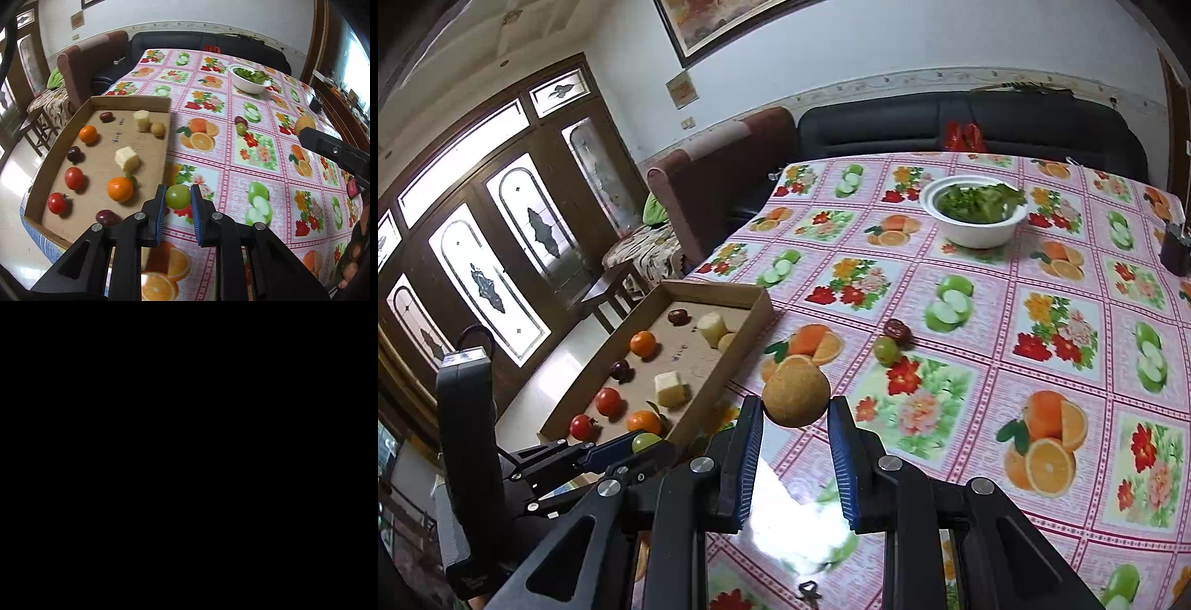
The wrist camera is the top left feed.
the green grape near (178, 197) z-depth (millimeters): 108
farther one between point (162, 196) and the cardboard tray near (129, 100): cardboard tray near (129, 100)
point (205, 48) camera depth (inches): 43.5
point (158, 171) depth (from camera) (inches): 8.3
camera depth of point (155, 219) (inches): 3.0
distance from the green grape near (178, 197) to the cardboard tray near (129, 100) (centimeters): 25.9
